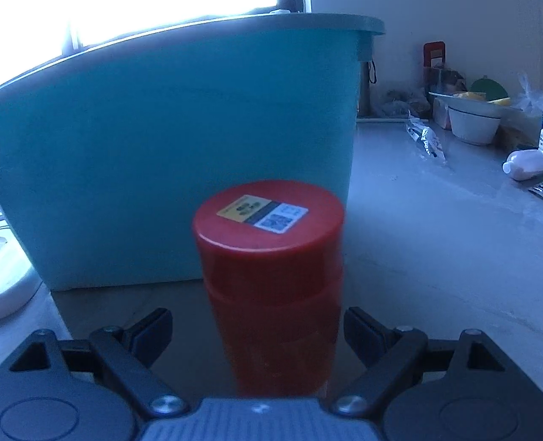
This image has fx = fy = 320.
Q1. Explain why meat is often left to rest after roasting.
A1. Resting lets the juices settle back through the meat so that fewer run out when it is cut.

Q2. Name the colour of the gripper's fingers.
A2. Black

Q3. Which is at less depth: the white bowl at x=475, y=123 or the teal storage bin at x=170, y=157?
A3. Going with the teal storage bin.

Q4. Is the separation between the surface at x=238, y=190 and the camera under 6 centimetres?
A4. No.

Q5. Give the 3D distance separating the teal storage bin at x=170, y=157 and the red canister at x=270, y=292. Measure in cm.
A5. The distance is about 11.2 centimetres.

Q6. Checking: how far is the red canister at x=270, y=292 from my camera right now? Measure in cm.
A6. Estimated at 8.1 centimetres.

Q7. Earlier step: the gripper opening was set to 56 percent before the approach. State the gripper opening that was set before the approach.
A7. 56 percent

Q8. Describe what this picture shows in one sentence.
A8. A black gripper is positioned around a red cylindrical container on a grey surface, with a large teal tub behind it and assorted items in the background.

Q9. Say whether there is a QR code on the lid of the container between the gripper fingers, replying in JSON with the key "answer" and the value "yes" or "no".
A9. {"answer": "yes"}

